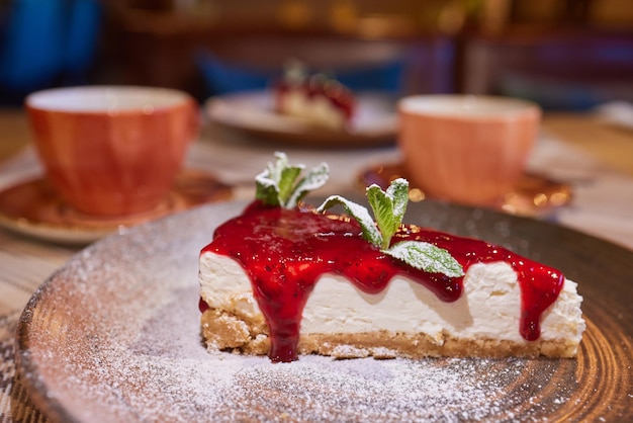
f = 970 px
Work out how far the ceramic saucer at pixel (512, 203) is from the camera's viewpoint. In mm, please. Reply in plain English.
628 millimetres, roughly.

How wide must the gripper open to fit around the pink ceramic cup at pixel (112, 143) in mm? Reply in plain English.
About 93 millimetres across.

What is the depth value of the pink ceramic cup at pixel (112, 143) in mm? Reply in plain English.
581 millimetres.

